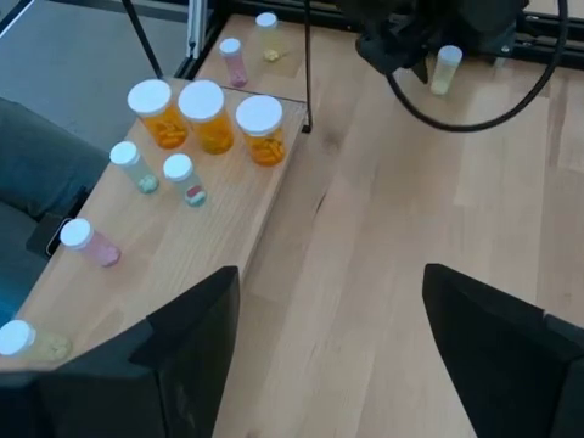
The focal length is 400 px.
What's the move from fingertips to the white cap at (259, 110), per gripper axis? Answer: left 0.053 m; up 0.017 m; forward 0.300 m
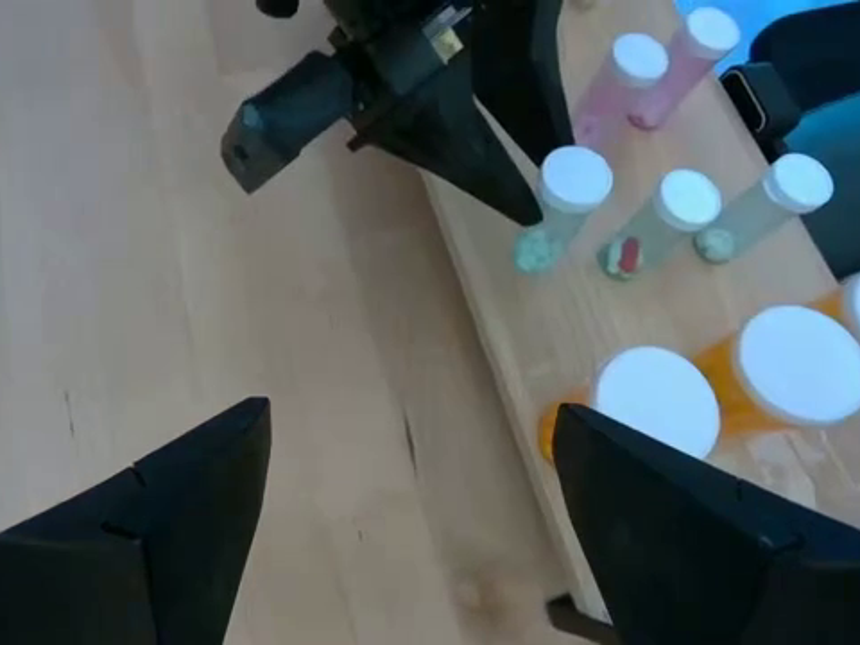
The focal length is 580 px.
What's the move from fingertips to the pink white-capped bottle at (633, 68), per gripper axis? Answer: right 0.114 m; up 0.077 m; forward 0.192 m
